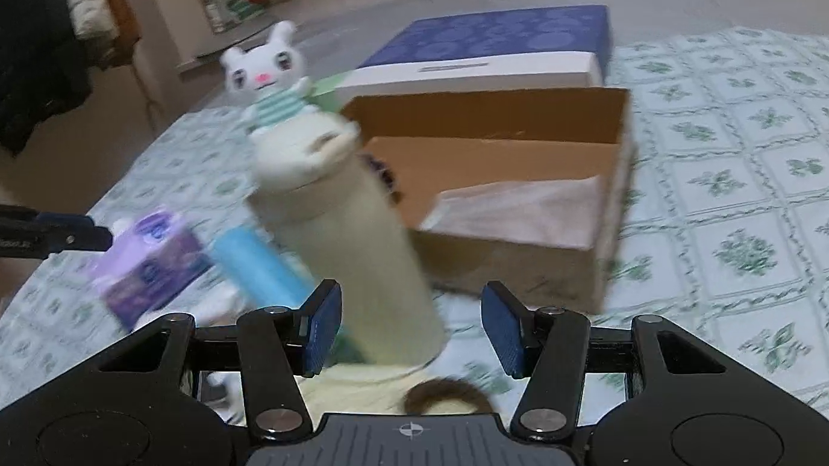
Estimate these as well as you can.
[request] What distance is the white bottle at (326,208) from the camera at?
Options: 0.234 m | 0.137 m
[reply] 0.234 m
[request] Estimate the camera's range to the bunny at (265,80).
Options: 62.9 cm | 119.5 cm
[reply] 62.9 cm
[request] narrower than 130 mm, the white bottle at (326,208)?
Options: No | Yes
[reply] Yes
